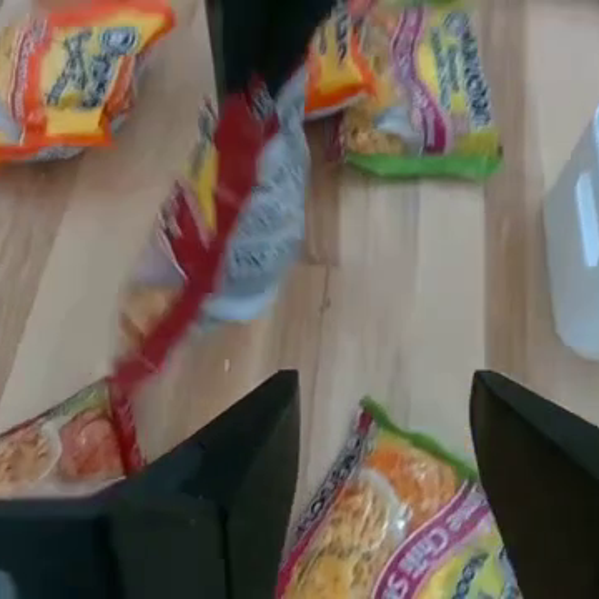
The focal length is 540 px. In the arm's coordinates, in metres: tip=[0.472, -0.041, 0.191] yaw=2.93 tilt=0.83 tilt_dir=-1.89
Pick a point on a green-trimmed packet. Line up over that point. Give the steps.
Green-trimmed packet: at (398, 516)
Going straight down, the gripper lands at: (320, 499)
Error right in the image ≈ 0.037 m
Error up in the image ≈ -0.009 m
Image right, in the arm's axes = (cos(yaw), sin(yaw)) = (cos(2.93), sin(2.93)) = (-0.978, 0.210)
Image up, in the arm's axes = (-sin(yaw), cos(yaw)) = (-0.210, -0.978)
Move = error right × image right + error up × image up = 0.037 × (-0.978, 0.210) + (-0.009) × (-0.210, -0.978) = (-0.034, 0.017) m
Target = tip + move = (0.472, -0.041) + (-0.034, 0.017) = (0.438, -0.024) m
Length of the move = √((-0.034)² + 0.017²) = 0.038 m
Lined up before the move (within 0.02 m)? 0.038 ≥ 0.02, so no
